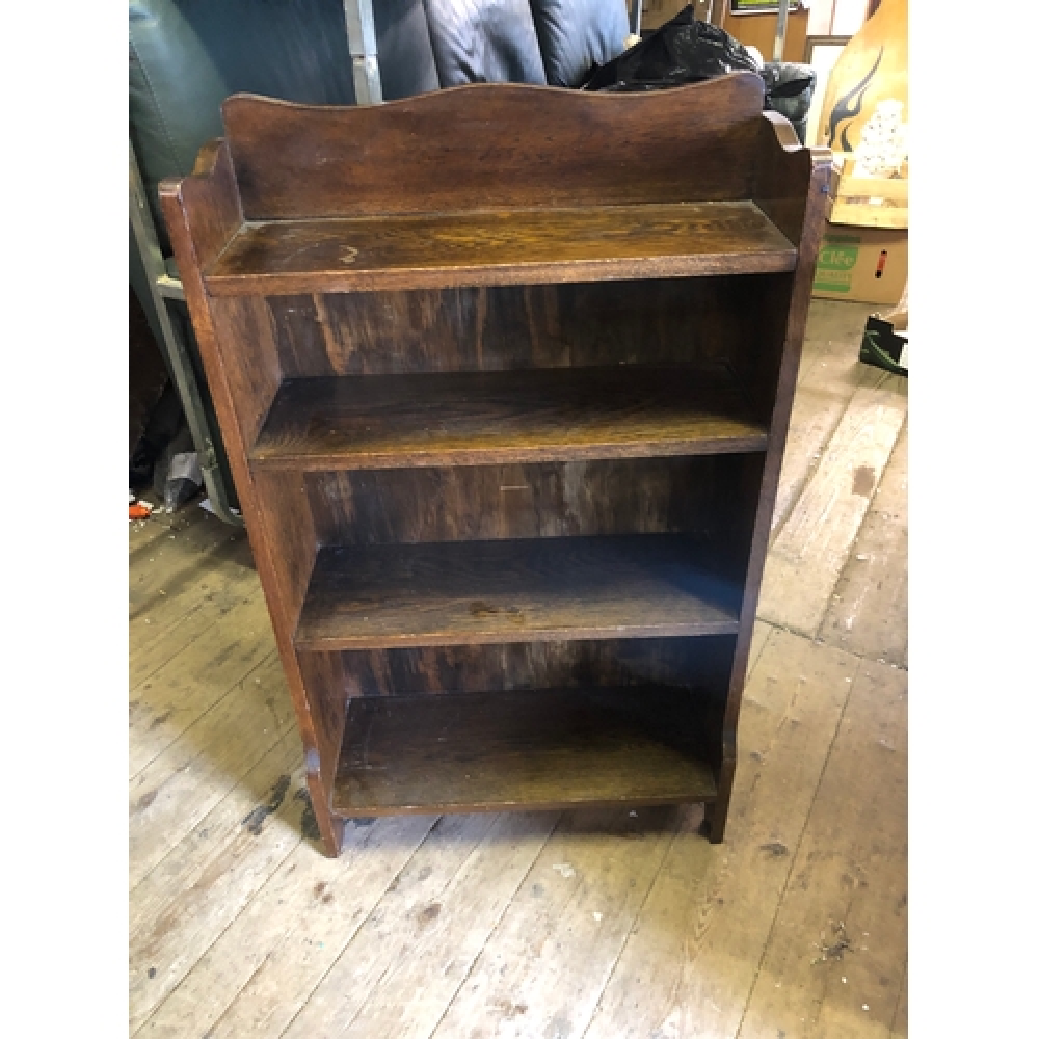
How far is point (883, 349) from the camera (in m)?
2.72
